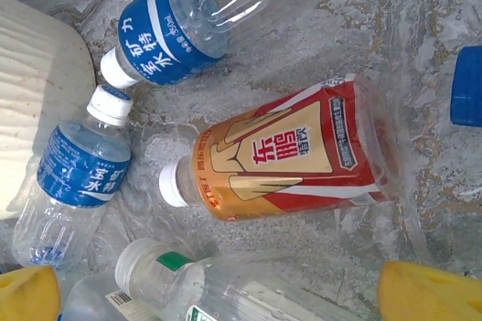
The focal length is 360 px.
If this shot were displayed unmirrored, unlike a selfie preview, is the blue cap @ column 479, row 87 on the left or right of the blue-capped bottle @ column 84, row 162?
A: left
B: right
B
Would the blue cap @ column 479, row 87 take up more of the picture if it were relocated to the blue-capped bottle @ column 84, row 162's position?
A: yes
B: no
B
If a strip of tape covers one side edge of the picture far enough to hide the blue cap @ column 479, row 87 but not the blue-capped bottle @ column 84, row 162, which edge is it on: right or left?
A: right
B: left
A
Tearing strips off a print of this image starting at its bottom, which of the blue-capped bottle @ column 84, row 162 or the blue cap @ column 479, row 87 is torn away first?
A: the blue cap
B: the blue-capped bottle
B
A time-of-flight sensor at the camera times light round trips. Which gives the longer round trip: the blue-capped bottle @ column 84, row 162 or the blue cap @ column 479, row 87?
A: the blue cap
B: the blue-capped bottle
B
